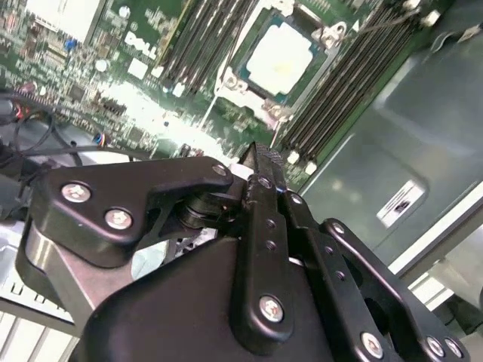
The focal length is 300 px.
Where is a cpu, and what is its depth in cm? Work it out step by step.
Location: (279, 56)
Edges: (261, 87), (297, 33)
Span in pixels = √((297 - 261)² + (87 - 33)²) = 65 px
Physical span ≈ 5.0 cm
Distance = focal length · physical span / span in pixels = 300 · 5.0 / 65 = 23.1 cm
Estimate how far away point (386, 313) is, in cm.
10.0
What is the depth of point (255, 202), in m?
0.107
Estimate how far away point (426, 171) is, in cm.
18.2
